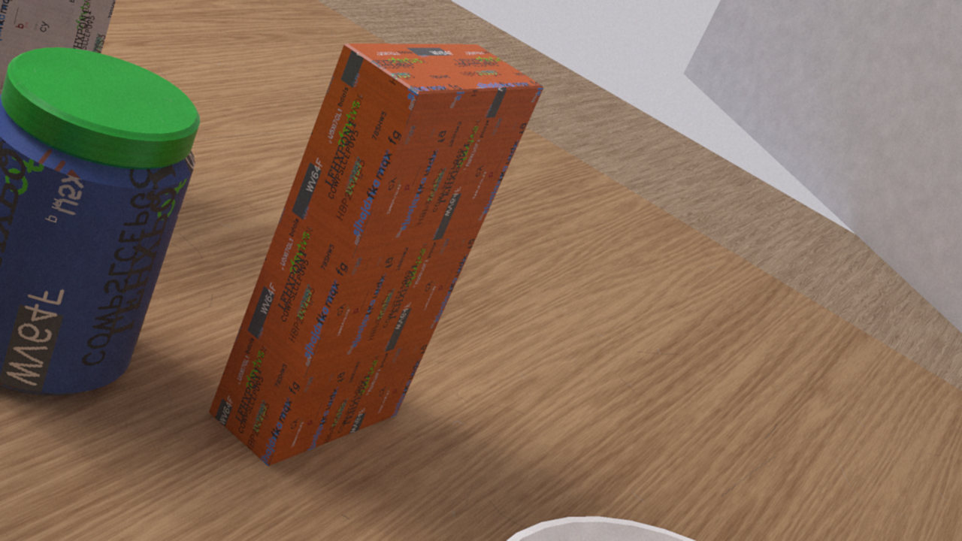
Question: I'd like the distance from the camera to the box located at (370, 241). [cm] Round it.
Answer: The camera is 46 centimeters from the box located at (370, 241).

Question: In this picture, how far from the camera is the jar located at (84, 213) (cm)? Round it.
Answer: I'd estimate 44 centimeters.

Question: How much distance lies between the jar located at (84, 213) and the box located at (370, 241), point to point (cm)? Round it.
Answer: Approximately 10 centimeters.

